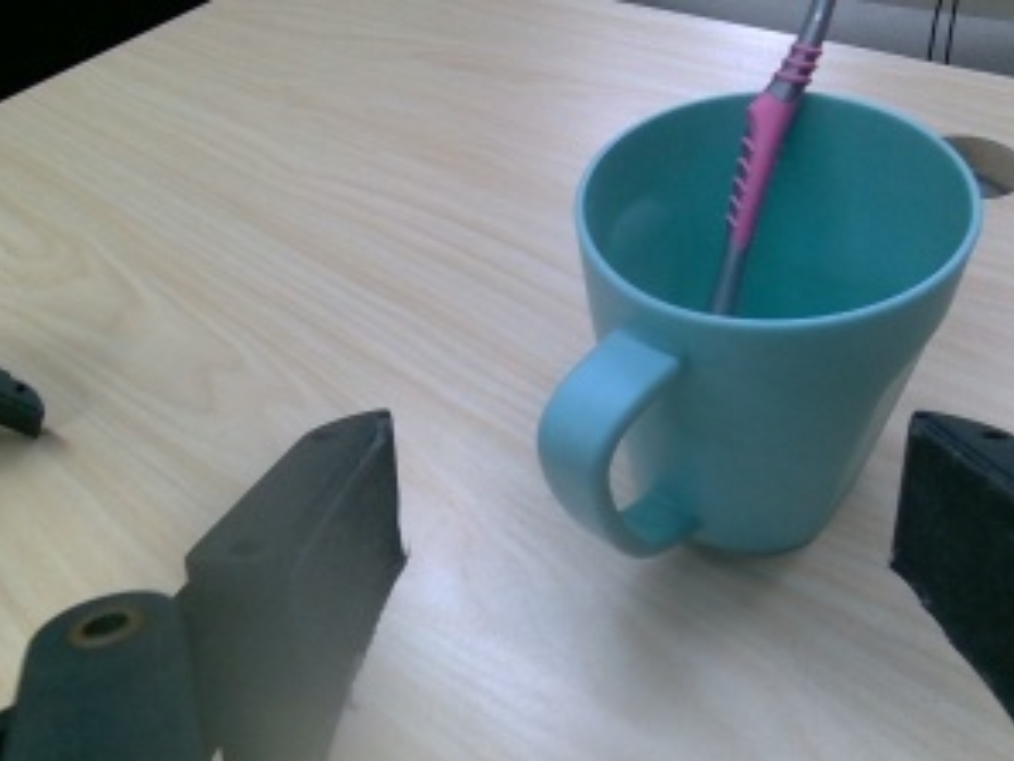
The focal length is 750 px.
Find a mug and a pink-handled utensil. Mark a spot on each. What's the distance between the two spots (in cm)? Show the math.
Mug: at (772, 327), depth ≈ 13.6 cm
Pink-handled utensil: at (765, 145), depth ≈ 18.3 cm
Offset in the image plane ≈ 5.1 cm
Depth offset = 18.3 - 13.6 = 4.7 cm
Total distance = √(offset in the image plane² + depth offset²) = √(5.1² + 4.7²) = 6.9 cm
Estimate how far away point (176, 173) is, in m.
0.407
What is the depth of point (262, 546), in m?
0.068
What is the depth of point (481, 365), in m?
0.284
